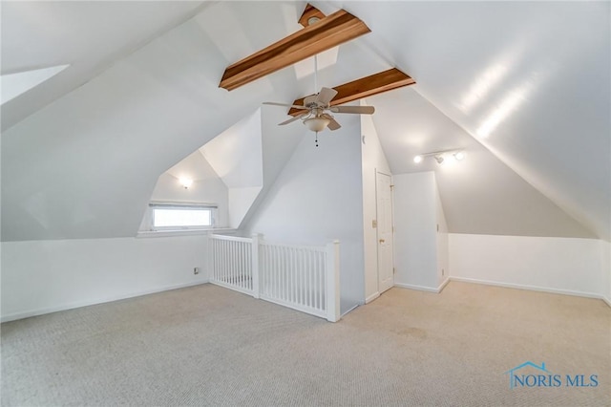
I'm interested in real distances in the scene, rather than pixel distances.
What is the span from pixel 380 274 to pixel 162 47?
14.0ft

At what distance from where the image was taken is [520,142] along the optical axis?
7.75 feet

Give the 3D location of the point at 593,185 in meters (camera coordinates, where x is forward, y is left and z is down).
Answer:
(2.12, -2.33, -0.14)

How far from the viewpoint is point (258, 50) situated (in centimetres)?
314

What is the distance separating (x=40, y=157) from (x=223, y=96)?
6.92ft

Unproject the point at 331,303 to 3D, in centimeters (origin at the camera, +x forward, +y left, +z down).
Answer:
(332, -33, 126)

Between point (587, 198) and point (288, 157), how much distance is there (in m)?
4.04

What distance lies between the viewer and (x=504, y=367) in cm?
233

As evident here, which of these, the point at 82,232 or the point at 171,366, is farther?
the point at 82,232

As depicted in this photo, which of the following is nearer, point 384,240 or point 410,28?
point 410,28

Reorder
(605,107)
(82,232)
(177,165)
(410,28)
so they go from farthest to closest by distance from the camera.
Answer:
(177,165)
(82,232)
(410,28)
(605,107)

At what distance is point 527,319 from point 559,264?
1.85 meters

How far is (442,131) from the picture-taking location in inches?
154

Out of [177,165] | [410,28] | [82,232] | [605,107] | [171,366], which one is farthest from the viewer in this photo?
[177,165]

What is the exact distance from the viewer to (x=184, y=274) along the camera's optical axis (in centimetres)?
507

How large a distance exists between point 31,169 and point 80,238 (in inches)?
60.5

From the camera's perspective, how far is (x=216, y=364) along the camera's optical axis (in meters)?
2.40

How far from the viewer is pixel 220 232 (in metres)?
5.74

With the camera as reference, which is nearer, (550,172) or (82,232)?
(550,172)

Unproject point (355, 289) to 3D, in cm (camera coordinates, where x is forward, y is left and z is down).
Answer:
(411, -79, 136)

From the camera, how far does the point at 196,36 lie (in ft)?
8.66

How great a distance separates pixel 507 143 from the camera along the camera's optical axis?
8.74 feet

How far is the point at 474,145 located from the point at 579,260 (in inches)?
106
